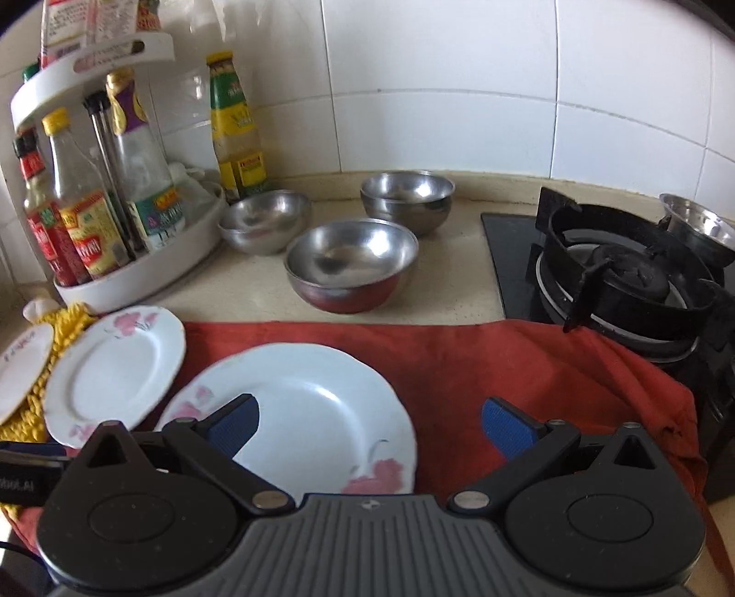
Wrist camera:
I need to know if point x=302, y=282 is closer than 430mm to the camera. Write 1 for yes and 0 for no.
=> 1
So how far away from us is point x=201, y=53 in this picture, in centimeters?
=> Around 37.5cm.
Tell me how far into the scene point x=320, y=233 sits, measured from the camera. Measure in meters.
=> Around 0.328m.
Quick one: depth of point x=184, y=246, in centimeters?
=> Around 36.0cm.
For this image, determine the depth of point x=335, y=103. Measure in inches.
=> Around 17.0in.
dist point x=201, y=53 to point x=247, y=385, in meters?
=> Around 0.526m.
